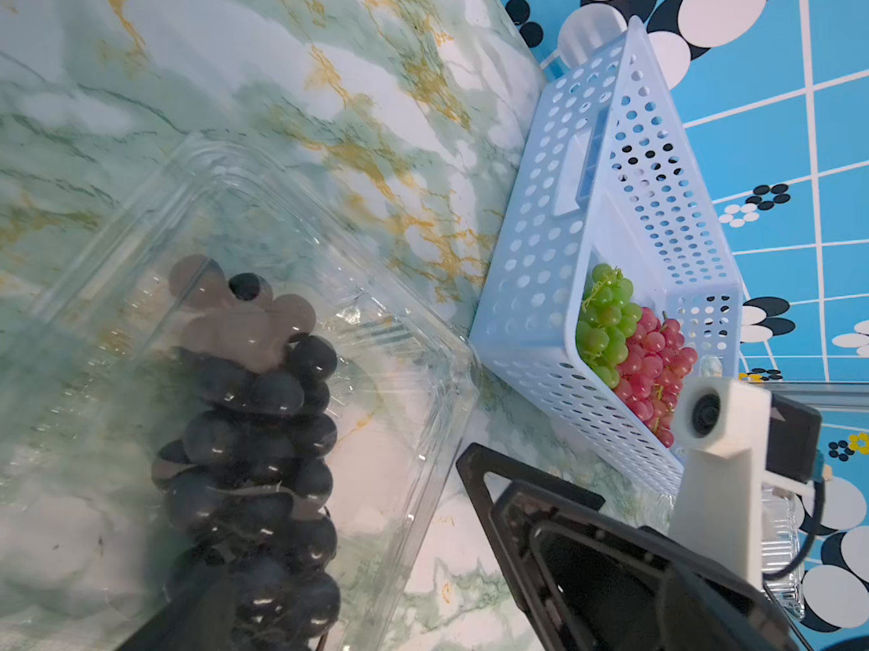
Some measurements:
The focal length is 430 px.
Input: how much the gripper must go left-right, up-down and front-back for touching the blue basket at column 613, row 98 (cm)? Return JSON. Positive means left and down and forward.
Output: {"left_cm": -11.2, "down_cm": -9.3, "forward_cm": 25.0}
